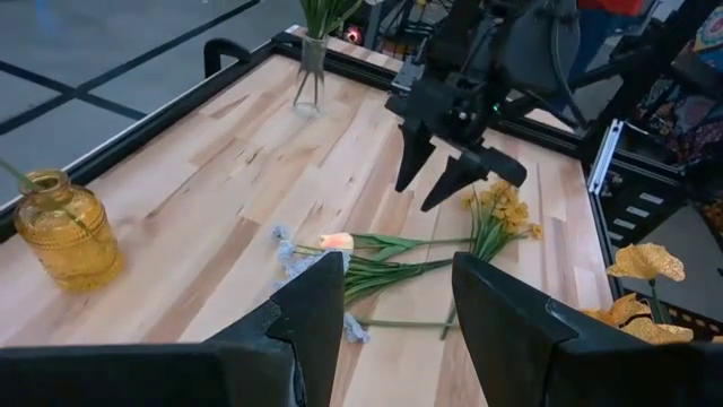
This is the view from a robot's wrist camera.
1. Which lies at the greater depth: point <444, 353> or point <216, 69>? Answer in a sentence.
Of the pair point <444, 353> and point <216, 69>, the one farther out is point <216, 69>.
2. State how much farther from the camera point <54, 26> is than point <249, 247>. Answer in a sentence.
Along the viewing axis, point <54, 26> lies beyond point <249, 247> by 1885 millimeters.
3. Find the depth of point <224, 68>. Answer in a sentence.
The photo places point <224, 68> at a depth of 723 millimeters.
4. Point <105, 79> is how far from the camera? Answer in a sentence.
Point <105, 79> has a depth from the camera of 2075 millimeters.
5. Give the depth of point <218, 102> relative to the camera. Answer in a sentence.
The camera sees point <218, 102> at a depth of 659 millimeters.
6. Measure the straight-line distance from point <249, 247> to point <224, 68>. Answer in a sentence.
In the real scene, point <249, 247> and point <224, 68> are separated by 441 millimeters, point to point.
